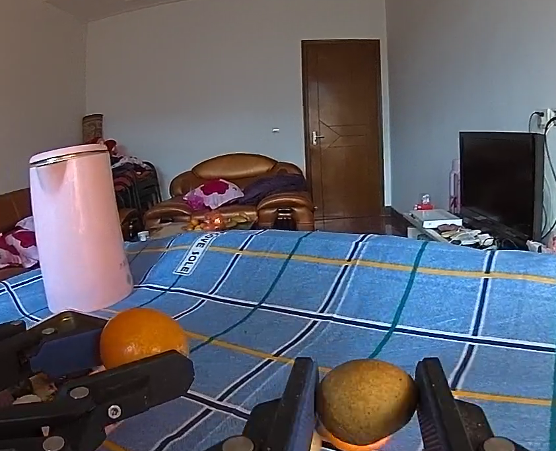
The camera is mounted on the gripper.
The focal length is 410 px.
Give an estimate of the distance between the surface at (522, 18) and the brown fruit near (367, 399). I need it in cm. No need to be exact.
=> 206 cm
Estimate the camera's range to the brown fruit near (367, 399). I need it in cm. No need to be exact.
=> 10 cm
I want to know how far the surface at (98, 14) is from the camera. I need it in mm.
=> 4035 mm
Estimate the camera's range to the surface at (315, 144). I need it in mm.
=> 4480 mm
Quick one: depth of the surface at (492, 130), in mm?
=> 1967 mm
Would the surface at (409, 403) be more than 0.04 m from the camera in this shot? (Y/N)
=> Y
